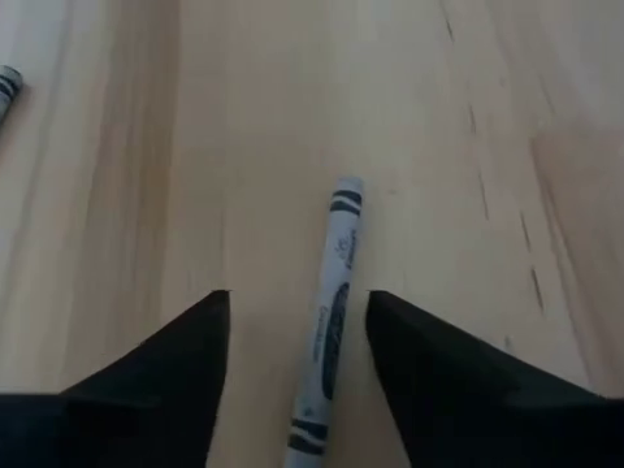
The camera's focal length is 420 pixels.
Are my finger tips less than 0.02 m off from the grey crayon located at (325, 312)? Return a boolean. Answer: true
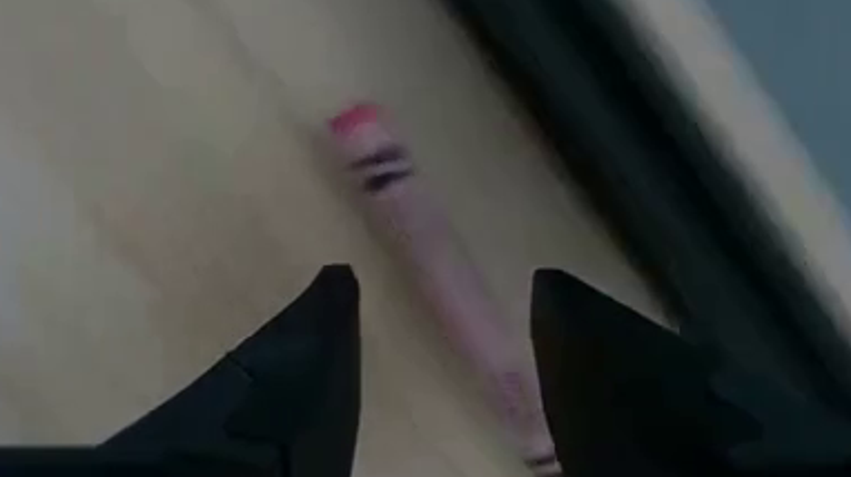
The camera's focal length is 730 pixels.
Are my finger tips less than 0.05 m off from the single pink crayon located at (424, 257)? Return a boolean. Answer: true
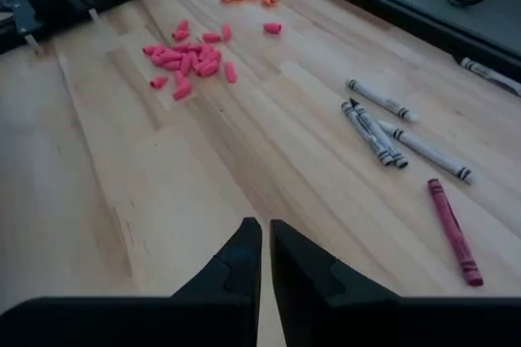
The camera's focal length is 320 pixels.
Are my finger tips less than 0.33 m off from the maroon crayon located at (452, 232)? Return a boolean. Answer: true
